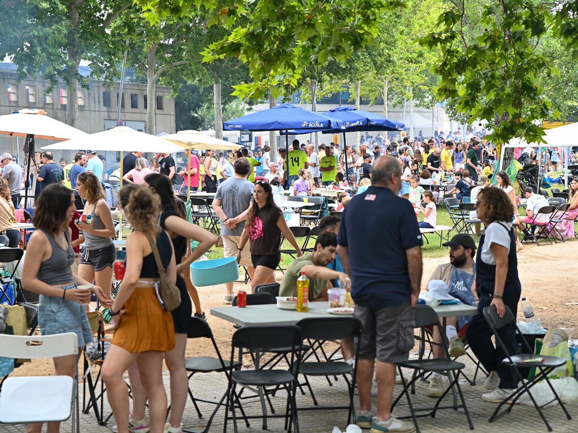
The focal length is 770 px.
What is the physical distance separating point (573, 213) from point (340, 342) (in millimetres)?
11076

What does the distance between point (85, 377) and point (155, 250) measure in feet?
4.68

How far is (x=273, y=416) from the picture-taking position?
535 cm

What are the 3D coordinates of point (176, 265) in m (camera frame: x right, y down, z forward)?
(-0.75, 0.33, 5.13)

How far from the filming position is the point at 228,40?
9414 mm

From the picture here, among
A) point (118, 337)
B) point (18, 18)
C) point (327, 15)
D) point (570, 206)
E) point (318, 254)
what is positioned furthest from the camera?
point (18, 18)

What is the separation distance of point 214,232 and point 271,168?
458 centimetres

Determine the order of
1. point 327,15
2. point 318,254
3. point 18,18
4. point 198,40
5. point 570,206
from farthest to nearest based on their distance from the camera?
point 198,40 → point 18,18 → point 570,206 → point 327,15 → point 318,254

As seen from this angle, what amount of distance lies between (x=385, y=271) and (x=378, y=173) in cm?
69

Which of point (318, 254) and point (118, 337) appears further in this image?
point (318, 254)

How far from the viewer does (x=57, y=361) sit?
4.83 meters

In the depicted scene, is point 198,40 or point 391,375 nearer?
point 391,375

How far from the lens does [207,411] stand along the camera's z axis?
19.4 feet

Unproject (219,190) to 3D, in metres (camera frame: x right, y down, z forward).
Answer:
(-0.88, -0.34, 9.80)

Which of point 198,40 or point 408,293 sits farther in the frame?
point 198,40

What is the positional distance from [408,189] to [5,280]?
10737 mm

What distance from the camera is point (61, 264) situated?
196 inches

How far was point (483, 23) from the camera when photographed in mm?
9379

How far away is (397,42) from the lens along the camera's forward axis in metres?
40.9

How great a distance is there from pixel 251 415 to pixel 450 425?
4.84 ft

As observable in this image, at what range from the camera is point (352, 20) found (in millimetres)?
9604

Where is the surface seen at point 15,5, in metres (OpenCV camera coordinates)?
(-8.53, -6.58, 24.04)

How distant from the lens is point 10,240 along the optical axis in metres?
10.9
